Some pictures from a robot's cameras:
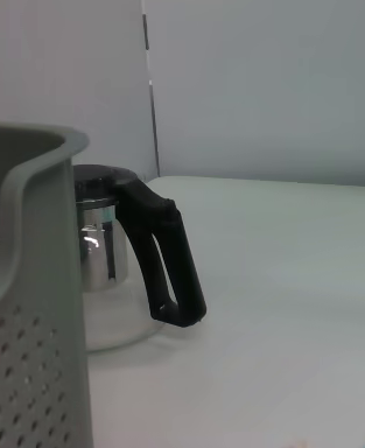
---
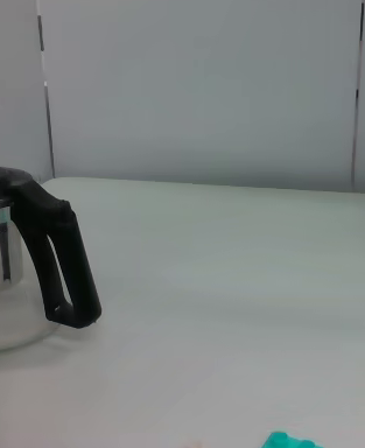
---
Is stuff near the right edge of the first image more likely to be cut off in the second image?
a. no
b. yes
a. no
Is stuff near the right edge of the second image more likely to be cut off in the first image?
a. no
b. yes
b. yes
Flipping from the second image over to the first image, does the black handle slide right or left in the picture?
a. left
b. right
b. right
